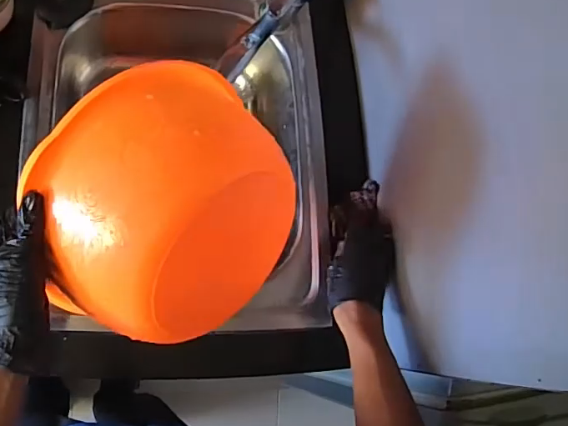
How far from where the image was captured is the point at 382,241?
684mm

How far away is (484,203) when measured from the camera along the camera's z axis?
51.2cm

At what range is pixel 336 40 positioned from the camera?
77.3 centimetres

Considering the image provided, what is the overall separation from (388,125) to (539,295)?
328 mm

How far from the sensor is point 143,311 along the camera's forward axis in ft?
1.216

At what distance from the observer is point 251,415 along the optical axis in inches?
57.55

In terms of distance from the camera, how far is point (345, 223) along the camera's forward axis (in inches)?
27.16

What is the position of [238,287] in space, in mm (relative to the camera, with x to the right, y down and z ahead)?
(-36, 61, 417)

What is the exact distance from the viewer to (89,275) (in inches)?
14.01

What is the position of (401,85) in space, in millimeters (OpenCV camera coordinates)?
(159, -160, 647)

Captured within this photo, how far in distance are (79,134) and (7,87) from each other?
24.6 centimetres

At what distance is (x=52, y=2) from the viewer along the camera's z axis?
596 mm

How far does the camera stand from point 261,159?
15.82 inches

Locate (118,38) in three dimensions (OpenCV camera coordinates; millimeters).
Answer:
(-481, -520, 1409)
